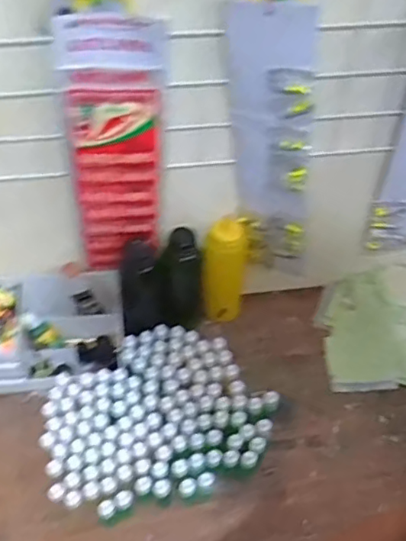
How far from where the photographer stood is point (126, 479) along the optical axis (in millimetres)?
755

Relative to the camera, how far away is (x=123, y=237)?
84.2 centimetres

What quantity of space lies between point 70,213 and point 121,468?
351mm

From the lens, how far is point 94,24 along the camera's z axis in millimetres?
622

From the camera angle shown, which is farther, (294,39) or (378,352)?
(378,352)

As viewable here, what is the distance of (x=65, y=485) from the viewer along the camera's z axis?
29.23 inches

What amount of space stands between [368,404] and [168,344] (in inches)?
12.18

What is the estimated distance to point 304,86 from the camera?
67.3 cm

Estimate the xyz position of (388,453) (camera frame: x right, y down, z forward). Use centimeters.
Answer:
(25.9, 25.6, 81.9)

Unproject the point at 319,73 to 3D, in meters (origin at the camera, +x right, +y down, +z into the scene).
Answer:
(0.134, -0.224, 0.706)

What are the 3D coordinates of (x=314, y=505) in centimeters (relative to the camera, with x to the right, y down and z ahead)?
(14.9, 31.4, 78.0)

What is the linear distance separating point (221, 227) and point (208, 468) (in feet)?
1.07

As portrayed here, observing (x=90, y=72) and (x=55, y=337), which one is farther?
(x=55, y=337)

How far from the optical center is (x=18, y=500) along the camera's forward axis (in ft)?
2.56

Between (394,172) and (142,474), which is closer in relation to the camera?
(142,474)

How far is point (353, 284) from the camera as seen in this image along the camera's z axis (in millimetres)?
977

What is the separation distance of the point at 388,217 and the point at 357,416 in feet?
0.97

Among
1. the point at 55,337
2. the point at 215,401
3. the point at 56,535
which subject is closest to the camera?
the point at 56,535

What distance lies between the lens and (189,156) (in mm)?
776

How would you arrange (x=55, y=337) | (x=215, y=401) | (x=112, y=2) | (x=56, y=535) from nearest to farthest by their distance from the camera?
(x=112, y=2)
(x=56, y=535)
(x=215, y=401)
(x=55, y=337)

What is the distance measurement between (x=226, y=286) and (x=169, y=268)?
9.4cm

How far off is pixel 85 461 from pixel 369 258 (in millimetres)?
536

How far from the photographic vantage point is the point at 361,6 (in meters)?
0.69
